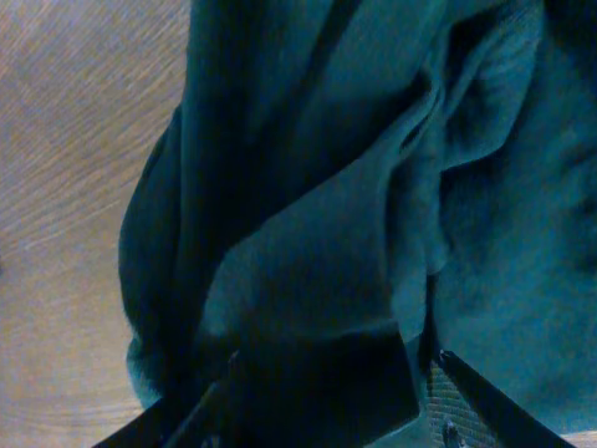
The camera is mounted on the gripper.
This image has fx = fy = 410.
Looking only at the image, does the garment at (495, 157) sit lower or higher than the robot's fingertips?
higher
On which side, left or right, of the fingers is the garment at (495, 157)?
right
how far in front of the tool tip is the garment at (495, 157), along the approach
approximately 3.3 centimeters
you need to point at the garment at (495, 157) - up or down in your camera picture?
up
